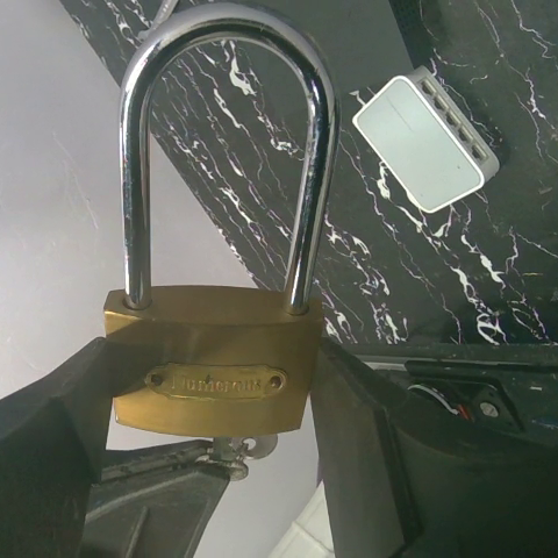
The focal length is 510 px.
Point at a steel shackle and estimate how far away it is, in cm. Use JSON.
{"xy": [185, 34], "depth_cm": 9.7}
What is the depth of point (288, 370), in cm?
13.6
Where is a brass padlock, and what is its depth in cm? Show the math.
Location: (222, 342)
Edge pixels: (124, 213), (319, 228)
Size in pixels = sqrt((319 - 124)^2 + (228 - 213)^2) = 196 px
Actual size: about 4.6 cm
Depth = focal length * actual size / size in pixels = 510 * 4.6 / 196 = 12.0 cm
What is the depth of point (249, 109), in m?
0.55
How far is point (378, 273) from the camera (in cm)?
55.6
